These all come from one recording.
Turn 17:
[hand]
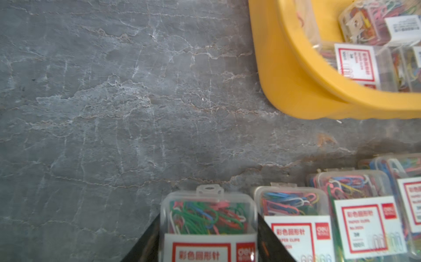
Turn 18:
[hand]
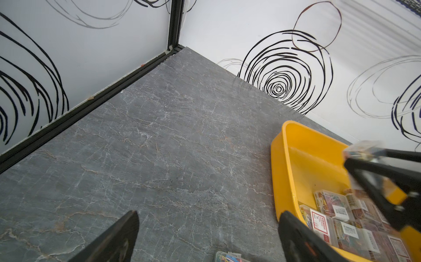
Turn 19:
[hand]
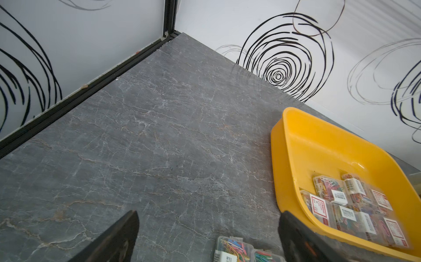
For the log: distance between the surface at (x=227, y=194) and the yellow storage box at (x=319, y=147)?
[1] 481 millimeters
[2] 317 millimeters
2
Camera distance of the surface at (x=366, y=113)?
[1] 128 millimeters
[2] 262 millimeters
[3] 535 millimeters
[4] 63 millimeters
3
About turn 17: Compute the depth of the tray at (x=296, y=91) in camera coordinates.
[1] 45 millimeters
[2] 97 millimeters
2
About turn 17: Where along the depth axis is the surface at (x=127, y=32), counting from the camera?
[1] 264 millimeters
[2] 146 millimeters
2
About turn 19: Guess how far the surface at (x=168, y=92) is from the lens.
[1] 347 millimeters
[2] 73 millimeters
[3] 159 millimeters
1
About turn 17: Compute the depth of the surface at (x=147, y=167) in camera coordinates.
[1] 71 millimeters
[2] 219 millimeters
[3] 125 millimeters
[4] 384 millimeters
3
